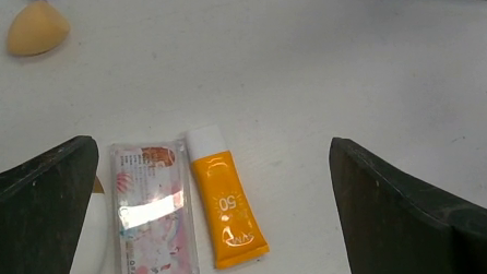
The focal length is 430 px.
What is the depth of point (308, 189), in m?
0.393
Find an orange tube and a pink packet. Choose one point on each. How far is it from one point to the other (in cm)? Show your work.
Orange tube: pixel (225, 210), depth ≈ 35.2 cm
Pink packet: pixel (151, 214), depth ≈ 34.1 cm
Offset in the image plane ≈ 5.9 cm
Depth offset = 35.2 − 34.1 = 1.1 cm
Distance = √(offset in the image plane² + depth offset²) = √(5.9² + 1.1²) = 6.0 cm
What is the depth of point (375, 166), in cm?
11.2
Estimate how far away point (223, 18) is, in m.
0.445
